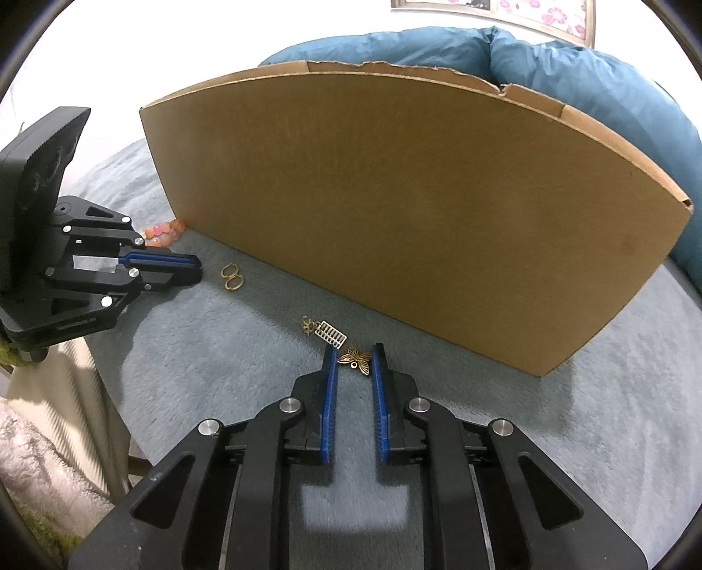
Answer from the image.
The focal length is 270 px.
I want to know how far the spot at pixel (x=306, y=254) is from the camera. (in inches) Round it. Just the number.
5
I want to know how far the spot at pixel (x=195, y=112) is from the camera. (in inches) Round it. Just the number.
4
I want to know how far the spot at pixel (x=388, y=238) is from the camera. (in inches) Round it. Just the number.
4
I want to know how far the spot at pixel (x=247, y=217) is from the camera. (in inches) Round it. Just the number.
5
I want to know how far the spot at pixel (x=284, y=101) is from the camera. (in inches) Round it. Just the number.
3
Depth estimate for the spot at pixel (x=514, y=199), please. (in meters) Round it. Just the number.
0.06
